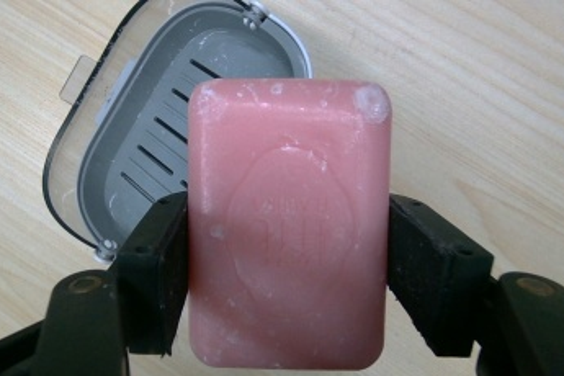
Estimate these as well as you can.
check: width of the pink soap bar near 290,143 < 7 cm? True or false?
True
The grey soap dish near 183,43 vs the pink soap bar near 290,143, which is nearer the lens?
The pink soap bar is nearer the lens.
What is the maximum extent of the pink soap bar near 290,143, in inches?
I make the pink soap bar near 290,143 about 2.7 in.
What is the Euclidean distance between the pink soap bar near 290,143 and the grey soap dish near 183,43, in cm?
Roughly 11.8 cm in a straight line.
